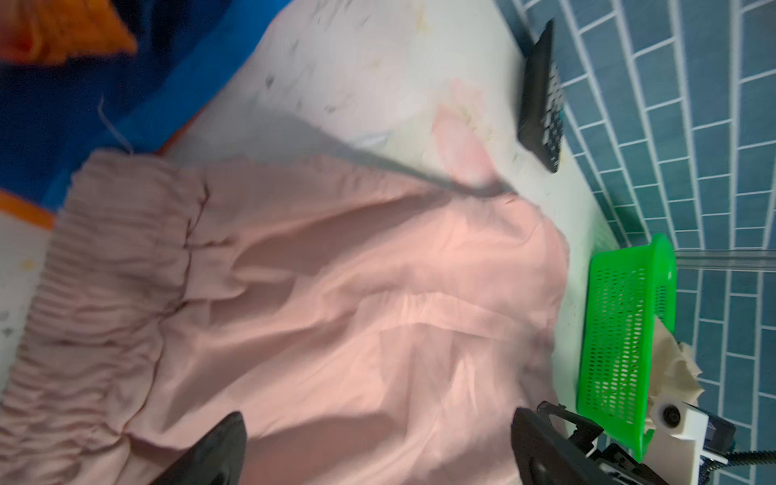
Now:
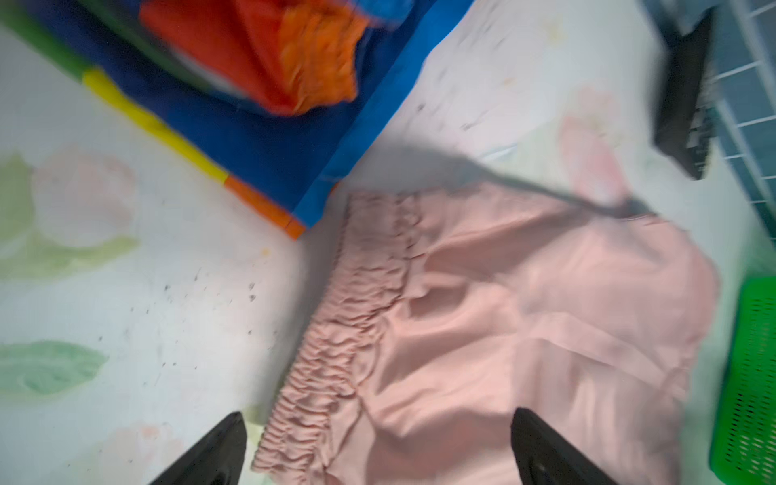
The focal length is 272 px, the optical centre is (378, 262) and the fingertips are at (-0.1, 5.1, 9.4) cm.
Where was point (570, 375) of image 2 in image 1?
[450, 354]
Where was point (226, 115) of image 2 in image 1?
out of view
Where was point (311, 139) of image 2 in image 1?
[78, 102]
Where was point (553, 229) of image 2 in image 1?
[411, 210]
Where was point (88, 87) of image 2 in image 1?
out of view
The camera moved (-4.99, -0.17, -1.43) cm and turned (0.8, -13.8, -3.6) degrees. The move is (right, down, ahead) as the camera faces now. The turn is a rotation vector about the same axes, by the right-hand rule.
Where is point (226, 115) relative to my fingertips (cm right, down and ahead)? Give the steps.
In image 1: out of view, so can't triangulate
Estimated depth ≈ 13.1 cm
Right of the camera ≈ -7.3 cm
Down from the camera ≈ -6.6 cm
Offset = (right, down, depth) − fingertips = (-7.3, -6.6, 13.1) − (-0.1, 5.1, 9.4) = (-7.2, -11.7, 3.7) cm
Is that point where the fingertips would close? no
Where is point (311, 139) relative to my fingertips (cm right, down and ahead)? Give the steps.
In image 1: (78, 102)
Lens distortion: small
Without the rotation = (78, 102) rotated by (-0.8, 13.8, 3.6) degrees = (204, 123)
Shift in x = 204 − 311 = -107 px
Pixels from centre = 204 − 378 = -174 px
Depth = (focal length × move right − pixels from centre × move ahead) ÷ shift = (272 × (-4.99) − (-174) × (-1.43)) ÷ (-107) = (-1357.28 − 248.82) ÷ (-107) = -1606.1 ÷ (-107) = 15.0 cm
Right of the camera ≈ -3.7 cm
Down from the camera ≈ -6.4 cm
Offset = (right, down, depth) − fingertips = (-3.7, -6.4, 15.0) − (-0.1, 5.1, 9.4) = (-3.6, -11.5, 5.6) cm
Is that point where the fingertips would close? no
